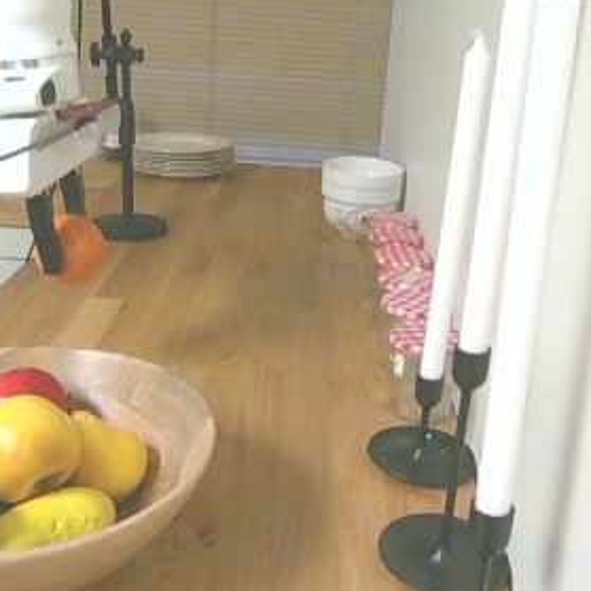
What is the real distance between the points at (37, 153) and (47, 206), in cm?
6.2
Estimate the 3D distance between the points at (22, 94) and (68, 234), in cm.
20.8
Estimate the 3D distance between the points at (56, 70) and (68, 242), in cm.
21.2
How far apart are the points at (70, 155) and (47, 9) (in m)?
0.16
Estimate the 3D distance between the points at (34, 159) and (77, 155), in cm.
10.6
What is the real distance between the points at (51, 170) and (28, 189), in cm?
5.4
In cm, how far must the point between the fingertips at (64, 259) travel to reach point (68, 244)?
3.3
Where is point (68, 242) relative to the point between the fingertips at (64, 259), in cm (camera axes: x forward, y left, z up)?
2.7, 0.1, 1.9
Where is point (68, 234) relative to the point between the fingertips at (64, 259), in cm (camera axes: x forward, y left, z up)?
2.4, 0.1, 2.9
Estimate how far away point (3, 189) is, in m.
0.79
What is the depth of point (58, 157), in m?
0.85
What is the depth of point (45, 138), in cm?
83.2
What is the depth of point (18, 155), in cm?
77.8
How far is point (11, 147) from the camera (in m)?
0.78
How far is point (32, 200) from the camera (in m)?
0.84
